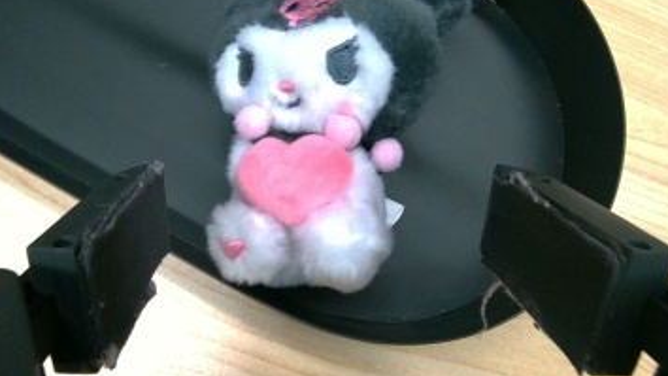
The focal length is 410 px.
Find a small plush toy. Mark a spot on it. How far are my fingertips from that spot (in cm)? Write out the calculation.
Where the fingertips would meet: at (324, 195), depth: about 11.2 cm
Small plush toy: at (340, 17), depth: about 12.0 cm
Forward = object depth - fingertip depth = 12.0 - 11.2 = 0.8 cm
Right of the fingertips: about 0.6 cm
Down from the fingertips: about -5.2 cm
Distance = sqrt(forward^2 + right^2 + down^2) = sqrt(0.8^2 + 0.6^2 + (-5.2)^2) = 5.3 cm
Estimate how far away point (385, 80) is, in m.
0.122
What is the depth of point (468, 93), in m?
0.166
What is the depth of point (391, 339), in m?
0.129
